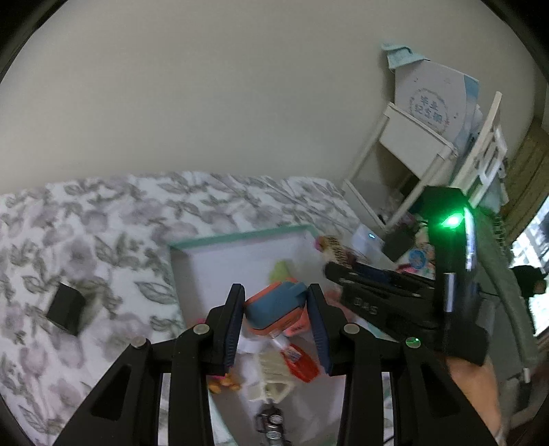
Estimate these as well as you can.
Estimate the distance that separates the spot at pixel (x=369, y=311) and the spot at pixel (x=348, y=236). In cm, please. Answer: 30.6 cm
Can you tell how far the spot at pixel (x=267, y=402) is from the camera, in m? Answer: 0.172 m
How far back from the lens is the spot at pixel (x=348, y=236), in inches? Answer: 16.2 in
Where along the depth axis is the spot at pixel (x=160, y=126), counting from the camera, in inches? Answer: 11.8 in
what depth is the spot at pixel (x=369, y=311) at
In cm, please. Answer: 12.4 cm
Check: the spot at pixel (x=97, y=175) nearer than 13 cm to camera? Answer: Nope
